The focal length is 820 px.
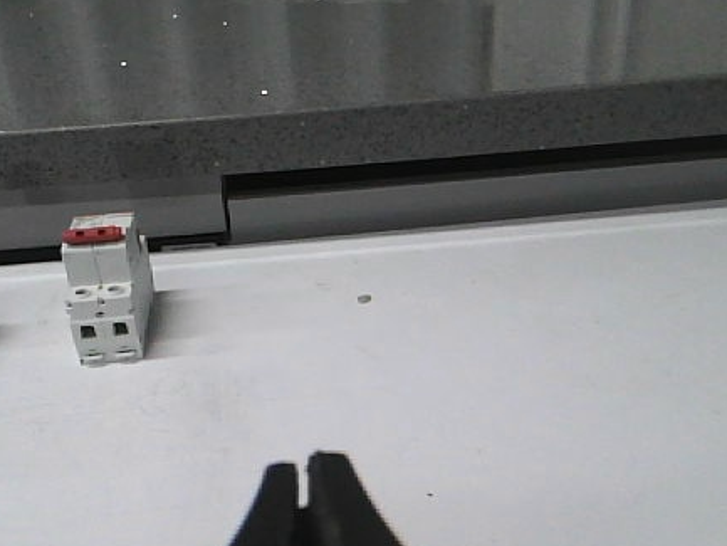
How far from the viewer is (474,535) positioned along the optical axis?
13.22 inches

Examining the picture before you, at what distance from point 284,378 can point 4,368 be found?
0.161 meters

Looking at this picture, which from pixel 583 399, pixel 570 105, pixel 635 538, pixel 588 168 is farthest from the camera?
pixel 588 168

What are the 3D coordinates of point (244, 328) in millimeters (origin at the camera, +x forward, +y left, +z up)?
(481, 70, -33)

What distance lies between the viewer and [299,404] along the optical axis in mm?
415

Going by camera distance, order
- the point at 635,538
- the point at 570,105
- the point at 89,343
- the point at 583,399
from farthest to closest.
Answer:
1. the point at 570,105
2. the point at 89,343
3. the point at 583,399
4. the point at 635,538

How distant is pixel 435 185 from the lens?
1.929 feet

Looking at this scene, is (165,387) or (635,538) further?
(165,387)

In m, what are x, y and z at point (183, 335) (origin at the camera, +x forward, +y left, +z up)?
(0.475, 0.105, -0.036)

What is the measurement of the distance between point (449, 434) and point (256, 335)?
137mm

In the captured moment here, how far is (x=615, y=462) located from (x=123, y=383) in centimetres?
24.8

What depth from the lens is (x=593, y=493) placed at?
0.356 metres

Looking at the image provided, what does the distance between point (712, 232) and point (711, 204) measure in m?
0.047

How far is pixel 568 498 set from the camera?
0.353 metres

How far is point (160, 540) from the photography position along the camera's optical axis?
1.100ft

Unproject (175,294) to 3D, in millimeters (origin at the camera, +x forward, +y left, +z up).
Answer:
(517, 119, -14)

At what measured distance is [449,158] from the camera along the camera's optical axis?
0.588m

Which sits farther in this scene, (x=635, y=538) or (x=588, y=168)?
(x=588, y=168)

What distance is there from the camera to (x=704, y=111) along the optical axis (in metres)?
0.562

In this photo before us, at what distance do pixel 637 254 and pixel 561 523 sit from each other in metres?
0.250

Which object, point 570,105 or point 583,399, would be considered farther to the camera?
point 570,105

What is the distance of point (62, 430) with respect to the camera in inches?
15.79

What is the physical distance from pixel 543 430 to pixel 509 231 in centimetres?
21.5
